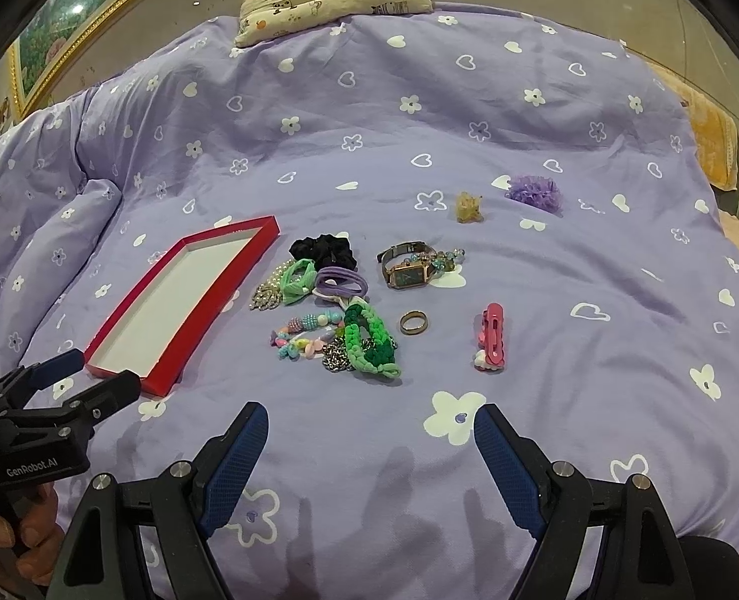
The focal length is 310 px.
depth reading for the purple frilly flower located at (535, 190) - 35.0 cm
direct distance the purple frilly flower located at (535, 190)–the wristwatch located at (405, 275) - 23.2 cm
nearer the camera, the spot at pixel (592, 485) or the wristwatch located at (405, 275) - the spot at pixel (592, 485)
